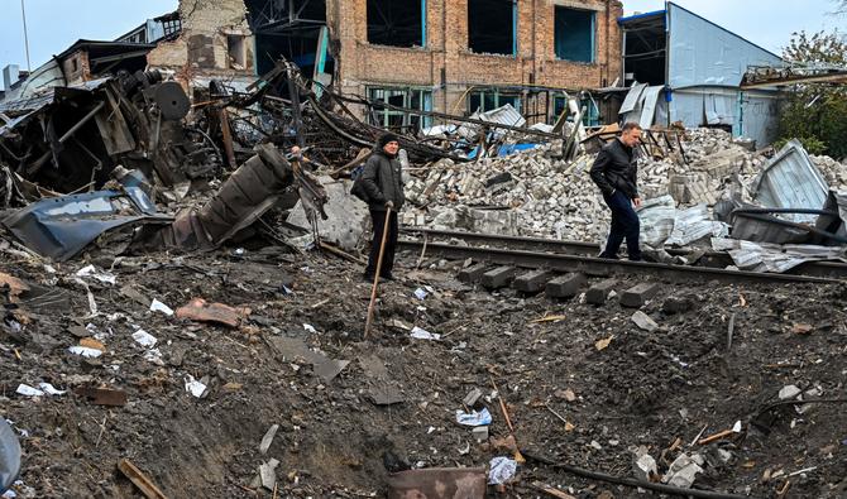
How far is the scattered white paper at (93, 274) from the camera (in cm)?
711.9
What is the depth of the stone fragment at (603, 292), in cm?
734.8
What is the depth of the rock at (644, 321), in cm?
652.0
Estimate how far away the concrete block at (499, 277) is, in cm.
841.4
